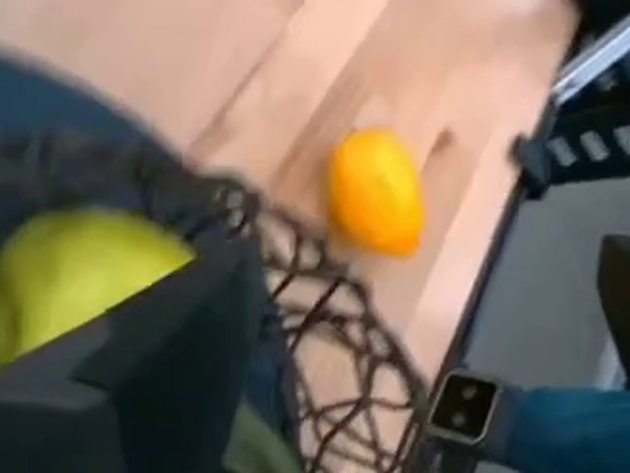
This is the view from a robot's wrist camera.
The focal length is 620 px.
Q1. If this photo were rotated 90 degrees clockwise, would the yellow-green round fruit at [83, 257] end up below or above the yellow lemon at [372, 167]?
A1. above

Q2. If you're looking at the yellow lemon at [372, 167] in the image and want to look at the yellow-green round fruit at [83, 257] next, which way do you shift your gaze, right or left?
A2. left

Q3. If the image is revealed gradually from the bottom up, which of the yellow-green round fruit at [83, 257] or the yellow lemon at [372, 167] appears last?
A3. the yellow lemon

